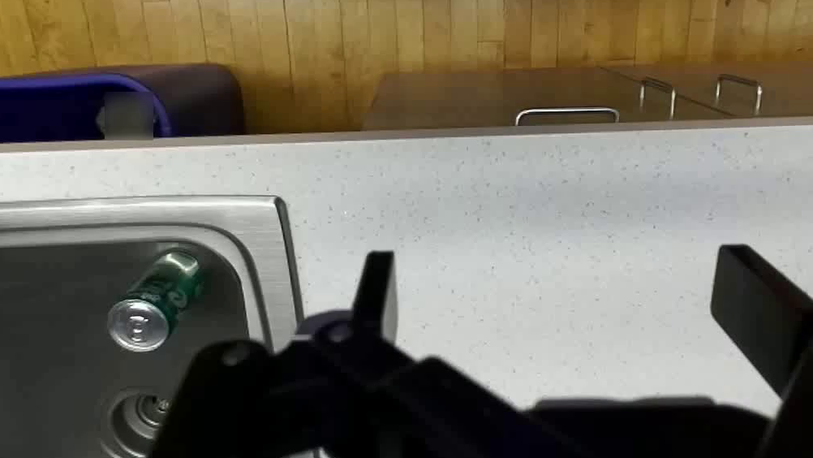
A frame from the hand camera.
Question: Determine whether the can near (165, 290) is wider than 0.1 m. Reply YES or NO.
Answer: NO

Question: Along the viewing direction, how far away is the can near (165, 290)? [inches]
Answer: Roughly 20.9 in.

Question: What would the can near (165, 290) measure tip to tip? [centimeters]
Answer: Probably 10.7 cm.

